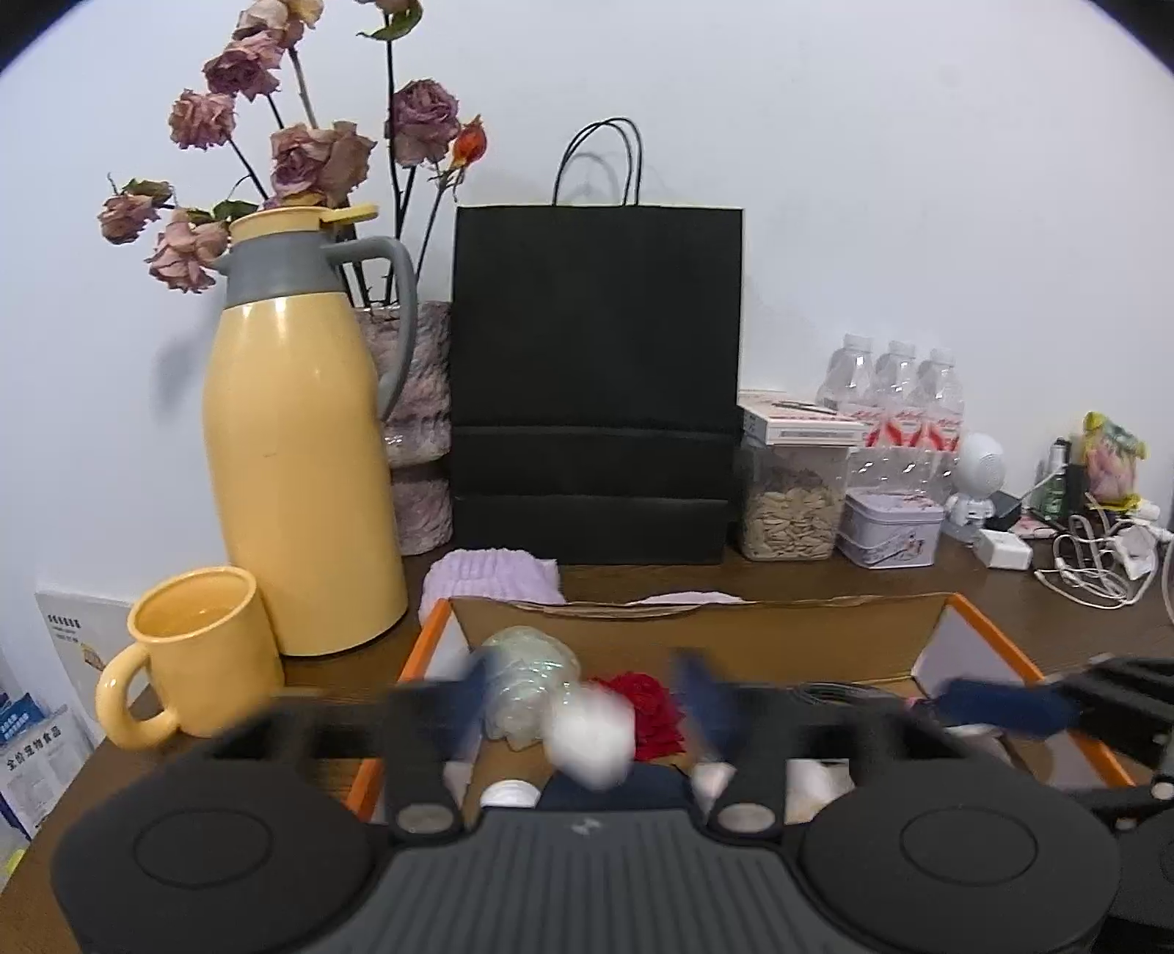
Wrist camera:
Input: What's the minimum gripper opening that fits around the black paper bag at (593, 381)?
Output: about 25.0 cm
Input: At what distance from the camera does the mug at (191, 661) appear?
Output: about 24.3 cm
Input: Tell which is farther away: the tabletop at (353, 667) or the orange box at (434, 624).
Output: the tabletop
